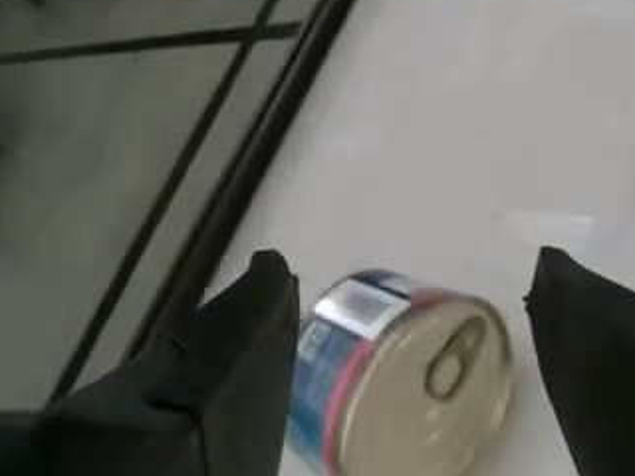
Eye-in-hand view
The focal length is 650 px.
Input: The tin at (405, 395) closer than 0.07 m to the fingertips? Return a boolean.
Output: False
